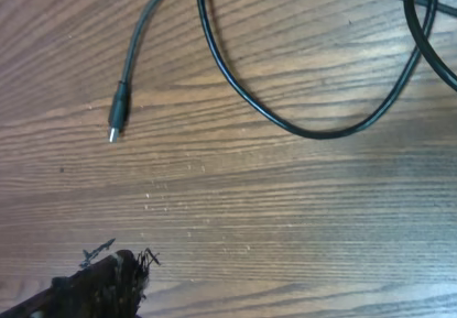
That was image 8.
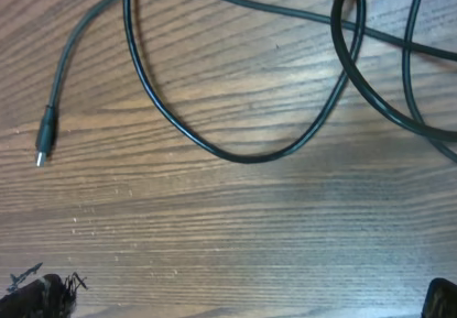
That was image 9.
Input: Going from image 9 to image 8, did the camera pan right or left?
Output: left
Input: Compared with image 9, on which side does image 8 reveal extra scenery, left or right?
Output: left
